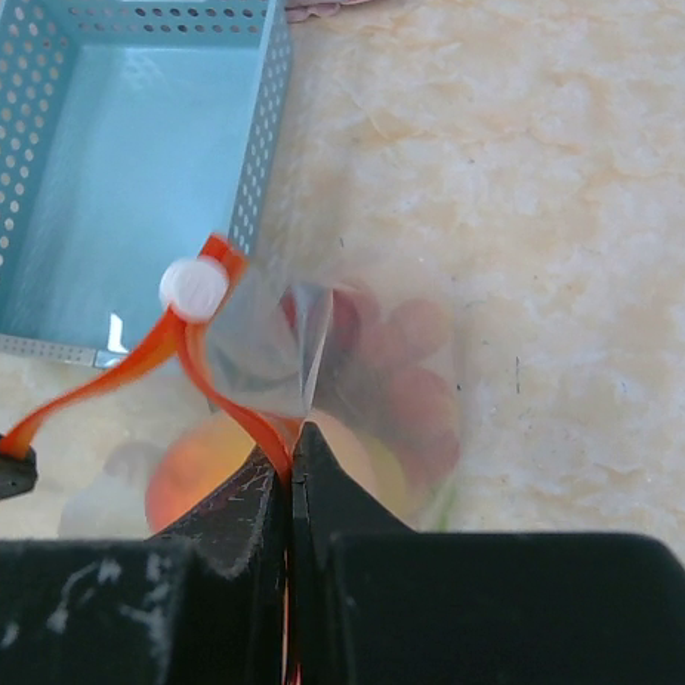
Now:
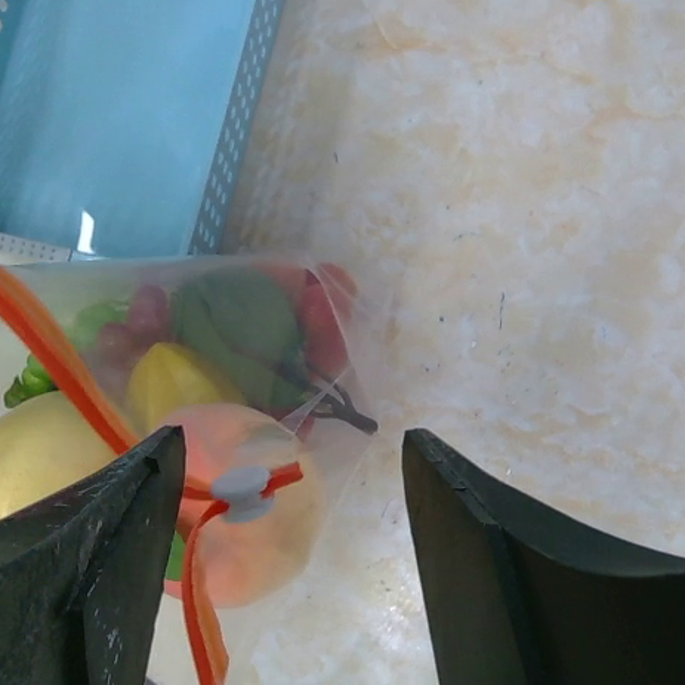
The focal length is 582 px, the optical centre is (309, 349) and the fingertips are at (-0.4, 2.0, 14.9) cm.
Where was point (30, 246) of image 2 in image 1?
[58, 349]
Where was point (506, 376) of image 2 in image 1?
[530, 439]
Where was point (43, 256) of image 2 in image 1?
[71, 358]
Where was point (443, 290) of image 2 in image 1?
[456, 359]
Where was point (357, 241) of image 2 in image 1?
[367, 319]
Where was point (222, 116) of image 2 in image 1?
[230, 214]
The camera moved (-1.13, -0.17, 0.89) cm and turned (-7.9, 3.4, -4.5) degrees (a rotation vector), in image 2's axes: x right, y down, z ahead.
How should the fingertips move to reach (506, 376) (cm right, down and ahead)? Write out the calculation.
Same point in image 1: (530, 439)
Lens distortion: small
Without the rotation = (530, 439) rotated by (7.9, -3.4, 4.5) degrees = (484, 372)
Shift in x = 484 - 506 = -22 px
Pixels from centre = 484 - 309 = 175 px
Depth = (focal length * move right - pixels from centre * move ahead) / shift = (582 * (-1.13) - 175 * 0.89) / (-22) = (-657.66 - 155.75) / (-22) = -813.41 / (-22) = 37.0 cm
Right of the camera = (x - centre x) * depth / focal length = (506 - 309) * 37.0 / 582 = 12.5 cm
Down from the camera = (y - centre y) * depth / focal length = (376 - 349) * 37.0 / 582 = 1.7 cm
From the fingertips = (right, down, depth) - fingertips = (12.5, 1.7, 37.0) - (-0.4, 2.0, 14.9) = (12.9, -0.3, 22.1) cm
Would closing now pinch that exact spot? no
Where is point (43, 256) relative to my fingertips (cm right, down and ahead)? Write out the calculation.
Same point in image 1: (71, 358)
Lens distortion: small
Without the rotation = (71, 358) rotated by (7.9, -3.4, 4.5) degrees = (30, 256)
Shift in x = 30 - 43 = -13 px
Pixels from centre = 30 - 309 = -279 px
Depth = (focal length * move right - pixels from centre * move ahead) / shift = (582 * (-1.13) - (-279) * 0.89) / (-13) = (-657.66 - (-248.31)) / (-13) = -409.35 / (-13) = 31.5 cm
Right of the camera = (x - centre x) * depth / focal length = (43 - 309) * 31.5 / 582 = -14.4 cm
Down from the camera = (y - centre y) * depth / focal length = (256 - 349) * 31.5 / 582 = -5.0 cm
From the fingertips = (right, down, depth) - fingertips = (-14.4, -5.0, 31.5) - (-0.4, 2.0, 14.9) = (-14.0, -7.0, 16.6) cm
Would closing now pinch that exact spot? no
